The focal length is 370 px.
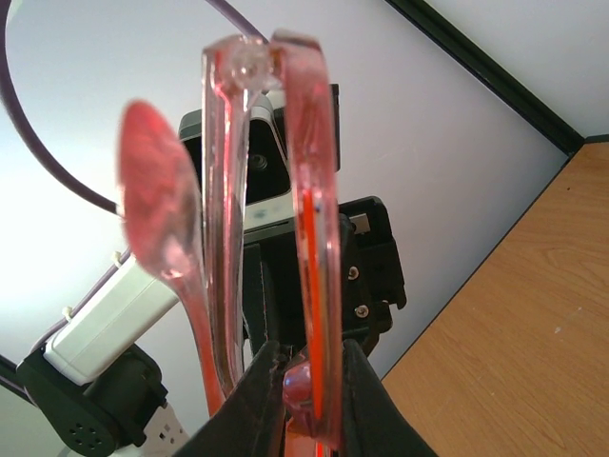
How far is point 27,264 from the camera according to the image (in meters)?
0.698

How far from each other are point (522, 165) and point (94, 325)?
736 mm

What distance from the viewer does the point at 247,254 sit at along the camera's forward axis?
0.173 metres

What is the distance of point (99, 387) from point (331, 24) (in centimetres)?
64.4

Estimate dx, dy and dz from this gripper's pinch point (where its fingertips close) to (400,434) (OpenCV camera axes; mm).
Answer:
(12, -3, -42)

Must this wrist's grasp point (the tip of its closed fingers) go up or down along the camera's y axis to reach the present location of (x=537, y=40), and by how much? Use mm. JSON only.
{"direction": "up", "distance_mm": 304}

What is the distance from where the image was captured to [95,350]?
340 mm

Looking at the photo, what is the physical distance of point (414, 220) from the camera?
0.715 meters

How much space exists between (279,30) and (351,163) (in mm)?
267

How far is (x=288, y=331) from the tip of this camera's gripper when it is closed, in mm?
87

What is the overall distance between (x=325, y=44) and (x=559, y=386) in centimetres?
60.8

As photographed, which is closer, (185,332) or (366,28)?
(366,28)

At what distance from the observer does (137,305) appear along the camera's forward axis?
1.023 feet

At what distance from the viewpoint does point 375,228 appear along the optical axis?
0.617 feet

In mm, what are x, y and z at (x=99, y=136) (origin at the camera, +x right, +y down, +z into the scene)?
(-364, -160, 657)

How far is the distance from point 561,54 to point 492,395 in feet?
1.570

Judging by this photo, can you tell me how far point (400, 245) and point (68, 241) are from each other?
0.628 m

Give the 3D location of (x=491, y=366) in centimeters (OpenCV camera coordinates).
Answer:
(24.4, 18.1, 48.0)

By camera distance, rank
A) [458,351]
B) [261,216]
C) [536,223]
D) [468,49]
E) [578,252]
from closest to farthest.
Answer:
[261,216] → [578,252] → [458,351] → [536,223] → [468,49]

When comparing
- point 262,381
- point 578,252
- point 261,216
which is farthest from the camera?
point 578,252

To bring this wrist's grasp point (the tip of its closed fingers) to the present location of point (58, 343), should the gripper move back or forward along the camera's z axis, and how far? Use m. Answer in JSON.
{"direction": "forward", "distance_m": 0.248}

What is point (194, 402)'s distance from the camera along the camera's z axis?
76.6 centimetres

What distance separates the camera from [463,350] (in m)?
0.542

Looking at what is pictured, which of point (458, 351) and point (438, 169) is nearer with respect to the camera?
point (458, 351)

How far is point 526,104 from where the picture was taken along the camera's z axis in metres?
0.666

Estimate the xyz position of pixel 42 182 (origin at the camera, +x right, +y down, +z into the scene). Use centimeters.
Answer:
(-47.8, -8.1, 67.3)

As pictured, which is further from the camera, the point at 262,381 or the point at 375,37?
the point at 375,37
